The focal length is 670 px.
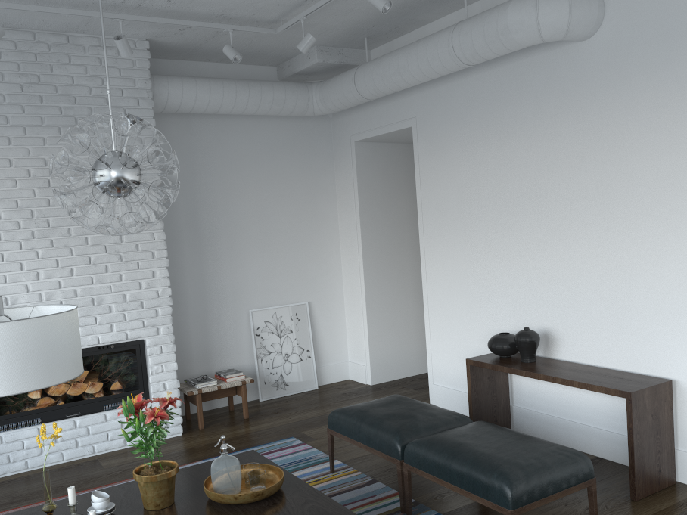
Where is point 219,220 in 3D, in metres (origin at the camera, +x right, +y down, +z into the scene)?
(-1.17, -0.35, 6.32)

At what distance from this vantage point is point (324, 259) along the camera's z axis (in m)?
6.92

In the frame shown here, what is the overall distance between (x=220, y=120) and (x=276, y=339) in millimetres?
2156

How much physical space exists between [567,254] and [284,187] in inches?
122

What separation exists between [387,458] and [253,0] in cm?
316

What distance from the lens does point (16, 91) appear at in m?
4.91

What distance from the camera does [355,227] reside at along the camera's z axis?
6730 millimetres

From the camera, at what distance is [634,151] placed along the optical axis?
398 cm

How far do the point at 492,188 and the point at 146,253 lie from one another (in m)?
2.76

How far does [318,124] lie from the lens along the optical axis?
686 cm

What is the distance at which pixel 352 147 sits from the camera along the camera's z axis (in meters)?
6.64

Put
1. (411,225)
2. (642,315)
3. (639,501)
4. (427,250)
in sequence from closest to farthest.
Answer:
(639,501) < (642,315) < (427,250) < (411,225)

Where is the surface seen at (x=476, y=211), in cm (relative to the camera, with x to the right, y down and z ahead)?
(103, -36, 520)

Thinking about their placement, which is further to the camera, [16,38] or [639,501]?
[16,38]

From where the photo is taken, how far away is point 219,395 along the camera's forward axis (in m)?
5.94

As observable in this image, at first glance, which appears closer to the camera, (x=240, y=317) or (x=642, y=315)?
(x=642, y=315)

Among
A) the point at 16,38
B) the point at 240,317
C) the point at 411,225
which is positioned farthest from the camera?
the point at 411,225

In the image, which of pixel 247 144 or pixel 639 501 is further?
pixel 247 144

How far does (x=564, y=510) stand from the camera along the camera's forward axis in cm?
365

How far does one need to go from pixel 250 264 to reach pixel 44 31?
8.61 feet

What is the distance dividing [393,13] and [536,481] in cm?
360

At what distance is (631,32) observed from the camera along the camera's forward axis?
3.93 meters

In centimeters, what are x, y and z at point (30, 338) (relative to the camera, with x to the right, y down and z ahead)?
(-86, 22, 186)
